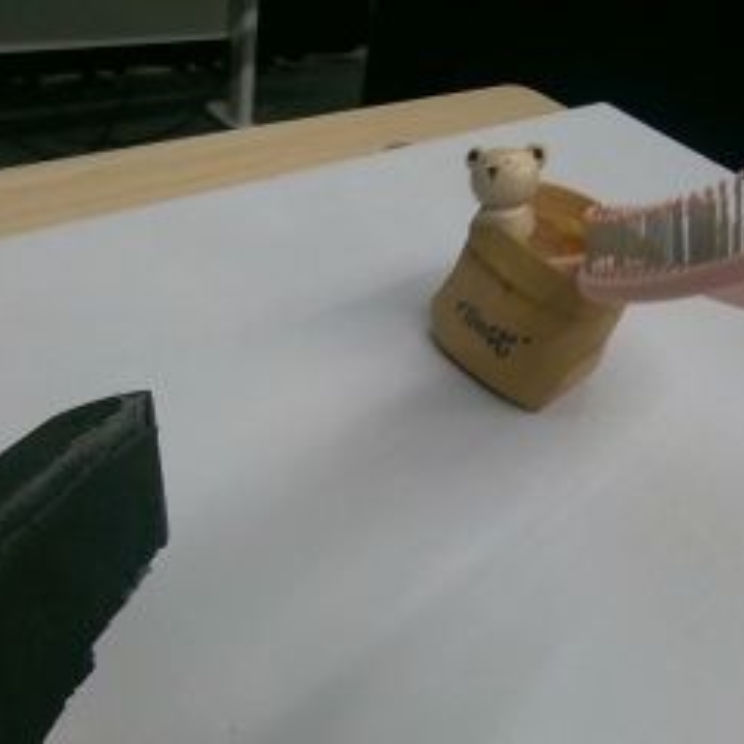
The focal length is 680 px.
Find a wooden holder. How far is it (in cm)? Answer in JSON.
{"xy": [519, 330], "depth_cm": 28.6}
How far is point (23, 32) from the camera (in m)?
1.430
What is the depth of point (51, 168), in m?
0.406
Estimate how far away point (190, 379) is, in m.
0.280
